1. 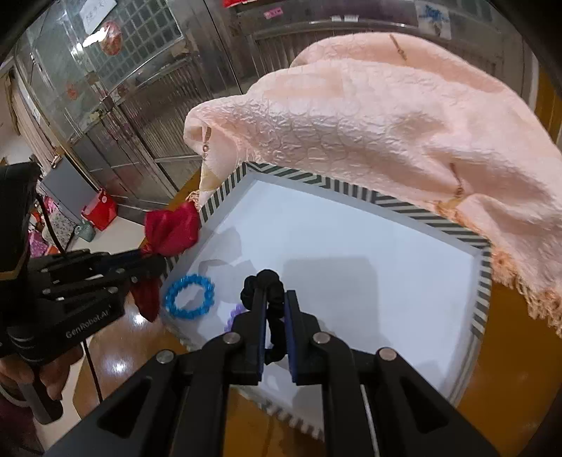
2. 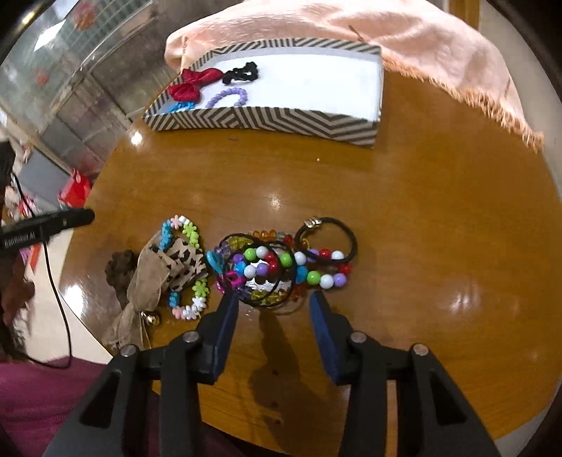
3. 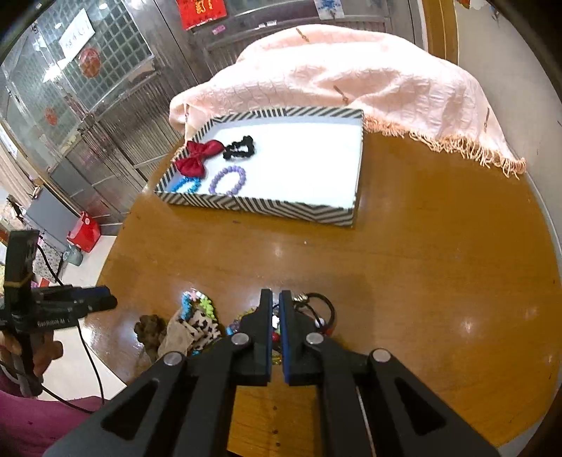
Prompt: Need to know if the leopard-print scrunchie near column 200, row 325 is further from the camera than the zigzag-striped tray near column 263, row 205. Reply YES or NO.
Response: NO

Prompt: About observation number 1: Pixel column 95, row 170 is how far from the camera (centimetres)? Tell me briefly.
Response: Pixel column 95, row 170 sits about 159.0 centimetres away.

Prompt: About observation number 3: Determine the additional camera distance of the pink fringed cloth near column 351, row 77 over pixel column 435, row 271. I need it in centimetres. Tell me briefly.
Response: 12.0 centimetres more distance.

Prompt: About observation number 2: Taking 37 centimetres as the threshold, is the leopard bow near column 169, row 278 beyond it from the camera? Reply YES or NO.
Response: NO

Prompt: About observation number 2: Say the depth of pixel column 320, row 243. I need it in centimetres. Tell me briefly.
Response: Looks like 16.1 centimetres.

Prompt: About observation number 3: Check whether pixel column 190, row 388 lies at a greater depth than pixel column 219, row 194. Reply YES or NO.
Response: NO

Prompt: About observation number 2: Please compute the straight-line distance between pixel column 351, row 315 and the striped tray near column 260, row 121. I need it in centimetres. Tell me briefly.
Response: Approximately 20.1 centimetres.

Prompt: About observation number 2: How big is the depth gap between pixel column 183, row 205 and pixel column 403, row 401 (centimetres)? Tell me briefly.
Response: 15.7 centimetres behind.

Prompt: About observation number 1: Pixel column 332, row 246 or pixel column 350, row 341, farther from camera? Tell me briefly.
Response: Probably pixel column 332, row 246.

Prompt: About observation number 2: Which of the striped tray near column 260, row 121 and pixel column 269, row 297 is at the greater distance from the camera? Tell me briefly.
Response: The striped tray near column 260, row 121.

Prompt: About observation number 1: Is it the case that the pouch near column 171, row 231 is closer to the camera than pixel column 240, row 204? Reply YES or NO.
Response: YES

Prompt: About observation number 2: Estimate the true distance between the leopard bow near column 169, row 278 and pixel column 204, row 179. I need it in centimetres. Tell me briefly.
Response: 11.3 centimetres or so.

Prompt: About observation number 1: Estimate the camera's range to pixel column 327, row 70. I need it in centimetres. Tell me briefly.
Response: About 25.0 centimetres from the camera.

